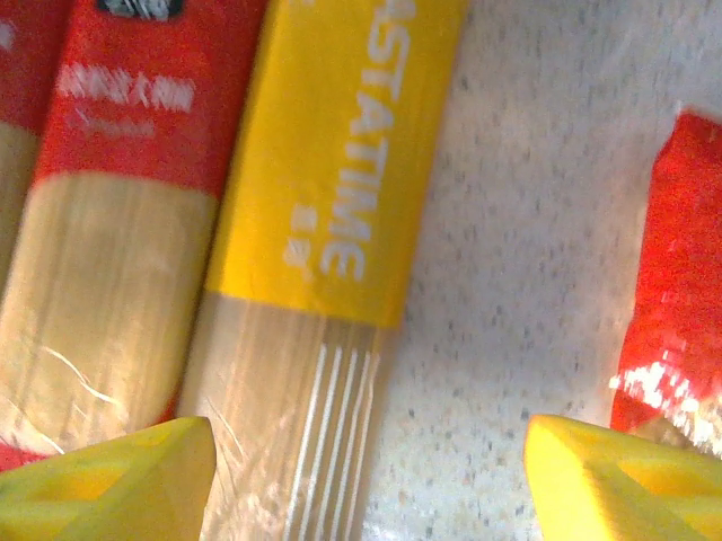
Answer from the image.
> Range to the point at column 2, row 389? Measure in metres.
0.170 m
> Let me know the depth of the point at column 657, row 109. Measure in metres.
0.187 m
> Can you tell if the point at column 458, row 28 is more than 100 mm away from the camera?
yes
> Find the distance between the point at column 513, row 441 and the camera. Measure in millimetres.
181 mm
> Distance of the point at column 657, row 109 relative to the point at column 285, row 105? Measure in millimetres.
157 mm
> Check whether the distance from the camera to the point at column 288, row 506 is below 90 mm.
no
